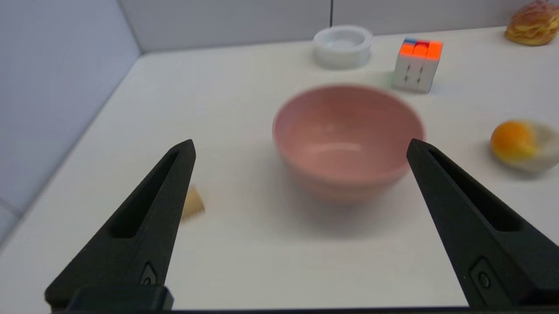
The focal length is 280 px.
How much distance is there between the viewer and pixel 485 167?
322mm

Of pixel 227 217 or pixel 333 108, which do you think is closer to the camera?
pixel 227 217

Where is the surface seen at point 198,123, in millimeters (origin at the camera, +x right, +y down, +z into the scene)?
(-128, -56, 421)

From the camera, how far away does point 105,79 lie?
48.9 centimetres

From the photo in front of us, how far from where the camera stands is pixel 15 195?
32.4cm

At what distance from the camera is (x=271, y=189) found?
1.064ft

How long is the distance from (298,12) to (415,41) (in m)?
0.239

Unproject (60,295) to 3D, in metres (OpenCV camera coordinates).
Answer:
(-0.047, 0.029, 0.059)

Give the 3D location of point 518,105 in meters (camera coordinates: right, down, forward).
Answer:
(0.331, -0.078, 0.393)

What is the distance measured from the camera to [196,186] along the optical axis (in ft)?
1.103

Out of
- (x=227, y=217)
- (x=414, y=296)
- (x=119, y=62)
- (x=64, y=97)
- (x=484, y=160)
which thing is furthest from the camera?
(x=119, y=62)

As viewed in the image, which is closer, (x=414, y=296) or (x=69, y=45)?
(x=414, y=296)

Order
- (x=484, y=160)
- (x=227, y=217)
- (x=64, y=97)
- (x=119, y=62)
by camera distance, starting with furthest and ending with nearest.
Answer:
(x=119, y=62), (x=64, y=97), (x=484, y=160), (x=227, y=217)

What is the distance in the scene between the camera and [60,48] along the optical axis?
0.395 metres

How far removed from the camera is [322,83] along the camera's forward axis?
1.538 feet

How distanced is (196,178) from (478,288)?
31.4 centimetres

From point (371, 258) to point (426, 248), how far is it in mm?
53

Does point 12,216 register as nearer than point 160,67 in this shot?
Yes

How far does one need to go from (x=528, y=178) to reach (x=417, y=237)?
154 millimetres

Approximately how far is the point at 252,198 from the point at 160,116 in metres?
0.231

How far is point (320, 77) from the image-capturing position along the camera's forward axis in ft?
1.590

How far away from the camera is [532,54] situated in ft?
1.588

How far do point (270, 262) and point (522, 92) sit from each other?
17.40 inches
